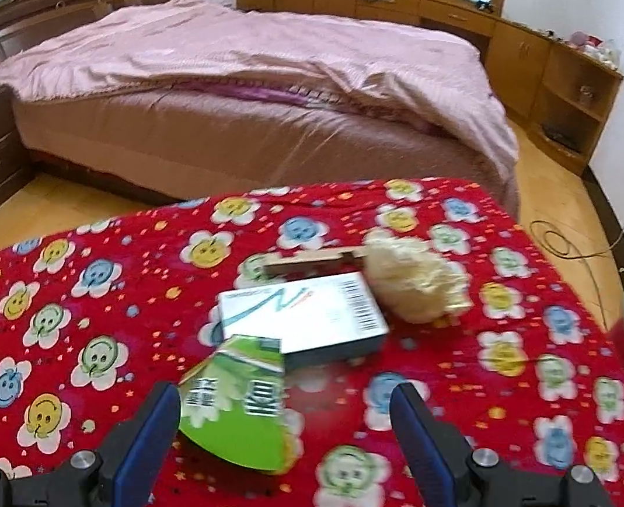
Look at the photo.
Q1. How far is the green carton @ (235, 409) from me, looking through this camera? Report lengths in inches. Just the number.
A1. 5.8

Q2. When you look at this picture and think about how far things are from the camera, which would you say is nearer, the pink cover @ (264, 65) or the crumpled cream wad @ (413, 278)?
A2. crumpled cream wad

Q3. Is pixel (13, 430) less than 11 inches from the camera?
A3. Yes.

Q4. From the camera, how far is pixel (111, 242)? Report lengths in inches. Just the number.
A4. 10.1

Q5. Quick one: depth of pixel (94, 129)? Report lengths in inches. Just the number.
A5. 39.1

Q6. which is deeper pixel (7, 163) or the red smiley-flower tablecloth @ (60, 351)
A6. pixel (7, 163)

Q7. how far away is the white box @ (302, 316) from the camera in this shot
Report lengths in inches. Just the number.
A7. 7.7

Q8. quick check: pixel (111, 205) or pixel (498, 57) closer to cam?
A8. pixel (111, 205)

